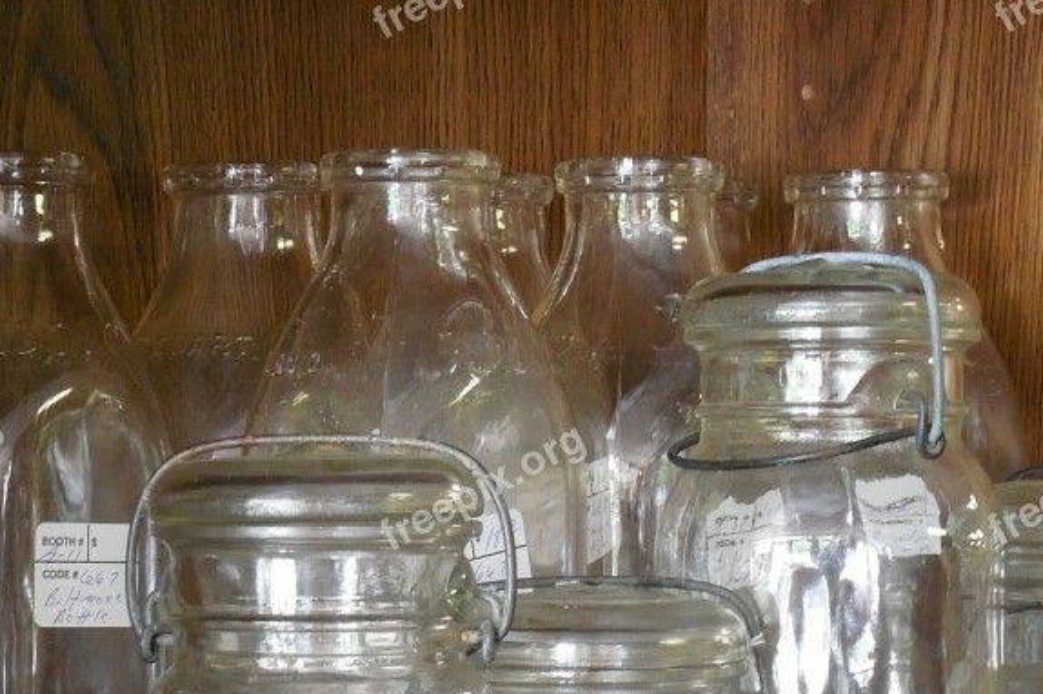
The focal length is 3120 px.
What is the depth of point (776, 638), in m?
0.808
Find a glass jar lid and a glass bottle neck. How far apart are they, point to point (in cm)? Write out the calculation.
Glass jar lid: at (317, 500), depth ~ 72.2 cm
Glass bottle neck: at (8, 257), depth ~ 87.8 cm
Difference across the image ~ 12.0 cm
Depth difference = 87.8 - 72.2 = 15.6 cm
Total distance = sqrt(difference across the image**2 + depth difference**2) = sqrt(12.0**2 + 15.6**2) = 19.7 cm
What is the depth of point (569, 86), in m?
1.038
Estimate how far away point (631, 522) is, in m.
0.897
